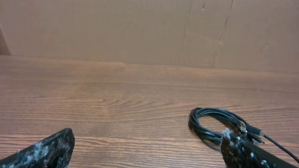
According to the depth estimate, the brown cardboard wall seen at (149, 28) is 552 mm from the camera.
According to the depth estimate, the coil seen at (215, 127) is 338 mm from the camera.
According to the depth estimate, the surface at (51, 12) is 509 mm from the camera.
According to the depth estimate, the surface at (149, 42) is 577 mm from the camera.
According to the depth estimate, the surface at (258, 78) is 582 mm from the camera.
